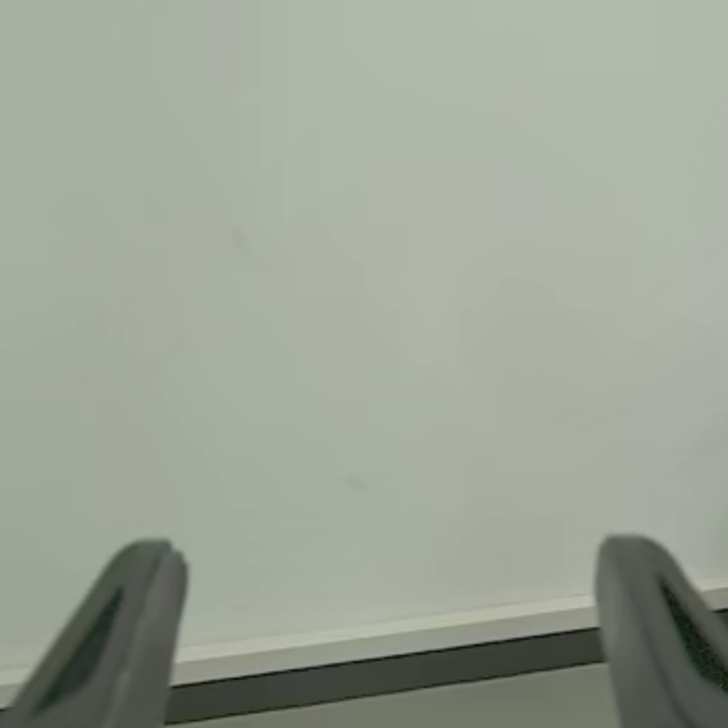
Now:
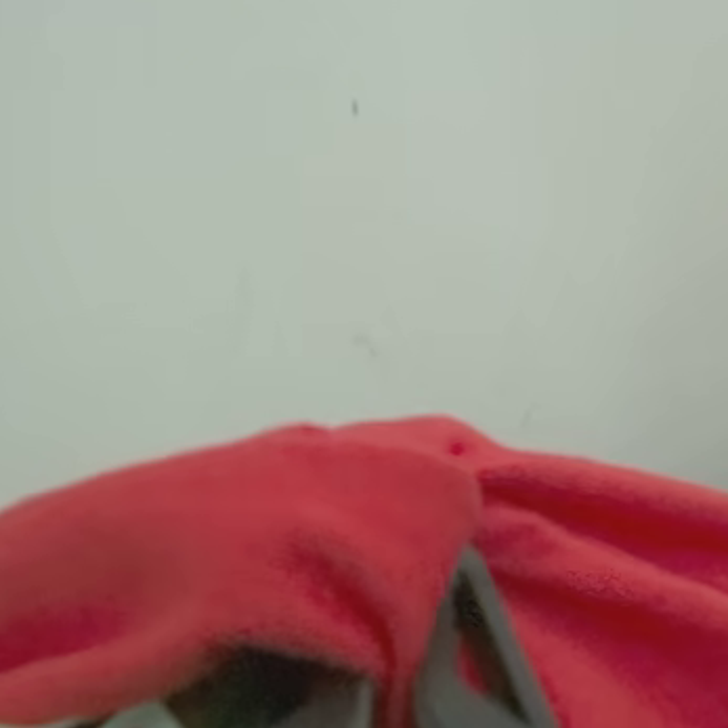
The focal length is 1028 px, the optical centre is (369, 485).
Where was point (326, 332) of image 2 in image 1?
out of view
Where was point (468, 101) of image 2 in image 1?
out of view
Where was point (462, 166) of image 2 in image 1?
out of view
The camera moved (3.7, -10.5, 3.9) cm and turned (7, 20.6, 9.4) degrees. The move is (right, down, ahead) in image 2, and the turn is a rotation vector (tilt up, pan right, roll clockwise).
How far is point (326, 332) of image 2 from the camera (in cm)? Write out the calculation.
In image 1: out of view, so can't triangulate
Depth by eye ≈ 69.5 cm
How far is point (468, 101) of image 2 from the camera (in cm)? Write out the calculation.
In image 1: out of view, so can't triangulate
Depth by eye ≈ 69.7 cm
